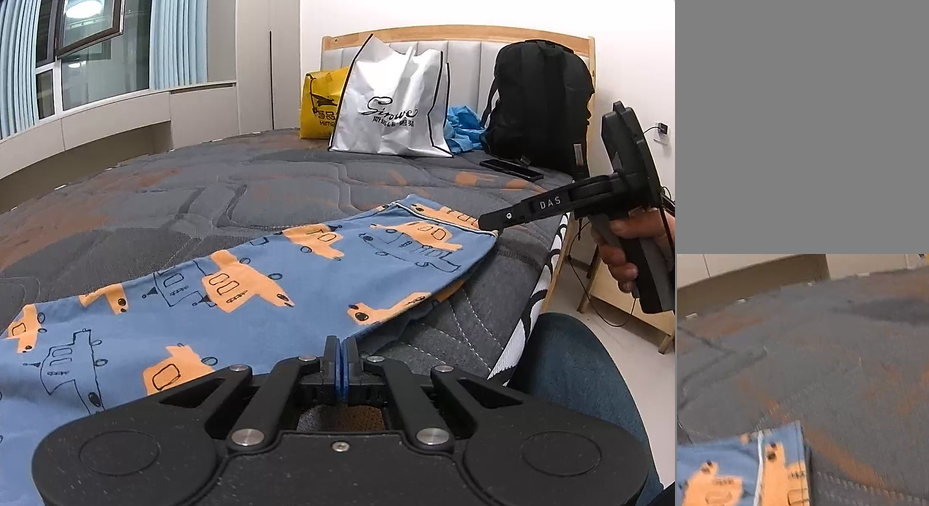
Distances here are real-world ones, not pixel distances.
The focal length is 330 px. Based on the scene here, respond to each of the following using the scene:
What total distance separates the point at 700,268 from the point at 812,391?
1705 mm

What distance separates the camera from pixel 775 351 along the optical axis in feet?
1.872

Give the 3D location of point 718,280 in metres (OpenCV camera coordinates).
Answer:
(-0.544, -0.668, 2.068)

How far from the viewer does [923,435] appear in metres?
0.260

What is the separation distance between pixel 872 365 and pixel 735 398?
17.8 centimetres

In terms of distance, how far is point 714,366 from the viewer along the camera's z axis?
56.6 centimetres

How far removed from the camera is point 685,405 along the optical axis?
17.10 inches

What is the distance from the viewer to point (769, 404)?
376 mm

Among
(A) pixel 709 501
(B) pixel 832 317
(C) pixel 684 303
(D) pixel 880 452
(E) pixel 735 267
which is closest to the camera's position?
(A) pixel 709 501

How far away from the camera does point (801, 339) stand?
59.7cm

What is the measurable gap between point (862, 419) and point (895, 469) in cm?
8.0

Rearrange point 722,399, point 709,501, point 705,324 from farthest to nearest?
1. point 705,324
2. point 722,399
3. point 709,501

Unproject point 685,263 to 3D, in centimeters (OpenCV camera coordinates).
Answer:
(-68.3, -71.4, 180.2)

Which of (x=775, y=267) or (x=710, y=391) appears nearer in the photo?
(x=710, y=391)

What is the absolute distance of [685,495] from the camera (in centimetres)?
22.9

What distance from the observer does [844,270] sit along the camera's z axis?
186.8 cm

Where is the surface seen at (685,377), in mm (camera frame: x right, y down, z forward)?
(-203, -9, 554)

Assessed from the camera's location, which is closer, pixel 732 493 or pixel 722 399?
pixel 732 493

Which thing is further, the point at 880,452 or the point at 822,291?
the point at 822,291

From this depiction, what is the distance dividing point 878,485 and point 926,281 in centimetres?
88.7

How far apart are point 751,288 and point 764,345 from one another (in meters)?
1.614

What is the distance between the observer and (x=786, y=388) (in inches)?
16.01

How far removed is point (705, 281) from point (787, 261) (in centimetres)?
53.9
